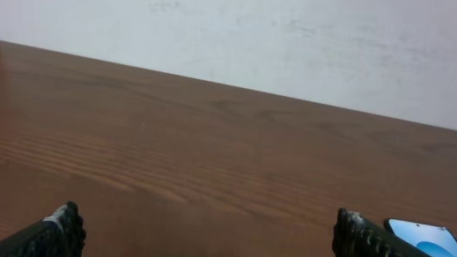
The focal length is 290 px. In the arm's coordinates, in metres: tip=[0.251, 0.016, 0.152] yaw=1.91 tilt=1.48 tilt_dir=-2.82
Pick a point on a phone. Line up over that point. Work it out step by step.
Phone: at (429, 237)
Going straight down, the gripper lands: below the picture
Error right in the picture ≈ 0.271 m
Error up in the picture ≈ 0.143 m
Picture right, in the arm's axes = (cos(yaw), sin(yaw)) = (cos(1.91), sin(1.91)) = (-0.333, 0.943)
Picture up, in the arm's axes = (-sin(yaw), cos(yaw)) = (-0.943, -0.333)
Move = error right * picture right + error up * picture up = 0.271 * (-0.333, 0.943) + 0.143 * (-0.943, -0.333) = (-0.225, 0.208) m
Goal = tip + move = (0.251, 0.016) + (-0.225, 0.208) = (0.026, 0.224) m
Length of the move = sqrt((-0.225)^2 + 0.208^2) = 0.306 m
Already lined up (within 0.02 m)? 0.306 >= 0.02, so no
